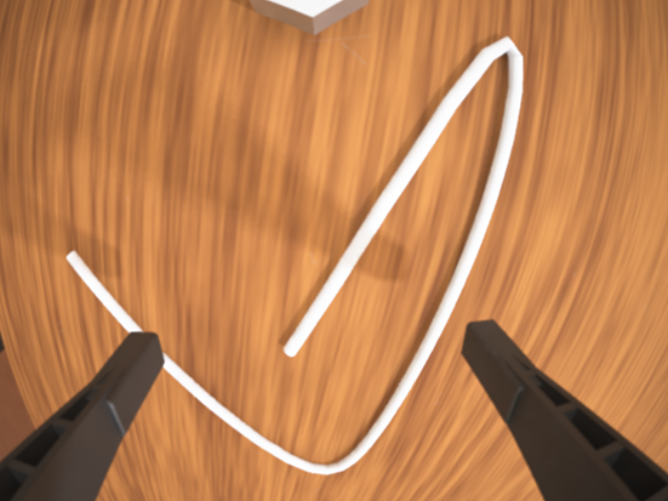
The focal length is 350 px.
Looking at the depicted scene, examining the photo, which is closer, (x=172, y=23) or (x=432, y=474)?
(x=172, y=23)

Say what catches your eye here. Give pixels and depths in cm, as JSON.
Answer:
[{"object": "nut", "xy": [308, 3], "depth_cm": 8.2}]

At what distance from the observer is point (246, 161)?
0.12m

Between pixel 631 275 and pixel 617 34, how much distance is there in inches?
4.64

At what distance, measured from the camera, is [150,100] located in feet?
0.35

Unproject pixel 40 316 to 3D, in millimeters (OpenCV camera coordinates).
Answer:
(-154, 36, 135)

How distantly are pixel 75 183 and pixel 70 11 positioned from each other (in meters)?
0.08

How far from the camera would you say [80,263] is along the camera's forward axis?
0.402 ft

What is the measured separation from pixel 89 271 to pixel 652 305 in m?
0.30

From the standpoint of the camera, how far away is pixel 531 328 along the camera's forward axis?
0.14m

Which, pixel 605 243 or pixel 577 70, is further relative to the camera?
pixel 605 243

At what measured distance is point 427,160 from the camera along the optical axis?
11.8 centimetres

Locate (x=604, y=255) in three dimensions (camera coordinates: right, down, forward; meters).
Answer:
(0.130, 0.003, 0.133)

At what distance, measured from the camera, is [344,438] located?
0.16 m

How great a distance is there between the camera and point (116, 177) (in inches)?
4.55

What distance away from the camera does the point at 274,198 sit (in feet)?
0.40

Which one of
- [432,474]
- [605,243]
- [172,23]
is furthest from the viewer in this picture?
[432,474]

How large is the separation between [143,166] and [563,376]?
0.23 metres
